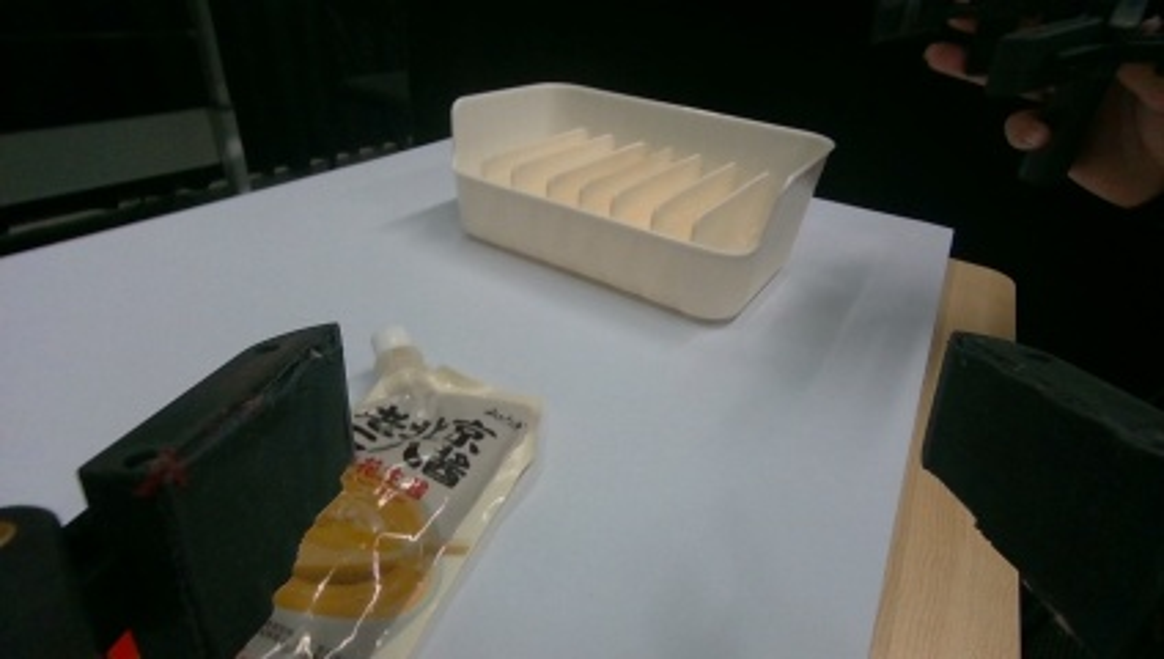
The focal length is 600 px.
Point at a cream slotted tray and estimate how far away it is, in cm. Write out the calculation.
Position in the image: (649, 193)
Edge pixels: (453, 164), (795, 233)
Apparent size = √((795 - 453)² + (233 - 164)²) = 349 px
Actual size ≈ 23.7 cm
Distance from the camera = focal length × actual size / apparent size = 600 × 23.7 / 349 = 40.7 cm
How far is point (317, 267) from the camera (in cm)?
38.2
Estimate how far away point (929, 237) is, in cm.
50.9
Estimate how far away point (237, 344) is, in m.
0.307
